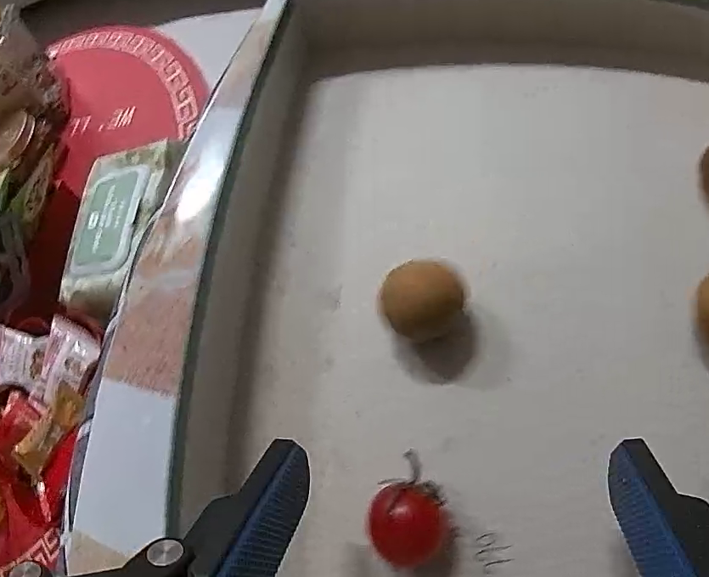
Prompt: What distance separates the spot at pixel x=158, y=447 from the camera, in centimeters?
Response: ~17.5 cm.

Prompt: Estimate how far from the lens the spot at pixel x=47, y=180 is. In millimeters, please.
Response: ~419 mm.

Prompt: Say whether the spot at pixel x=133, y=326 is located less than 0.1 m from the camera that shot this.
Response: Nope.

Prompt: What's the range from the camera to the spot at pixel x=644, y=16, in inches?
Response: ~6.9 in.

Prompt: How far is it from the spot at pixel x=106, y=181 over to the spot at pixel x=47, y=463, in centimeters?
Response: ~23.7 cm.

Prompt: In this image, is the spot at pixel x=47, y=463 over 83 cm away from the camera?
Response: Nope.

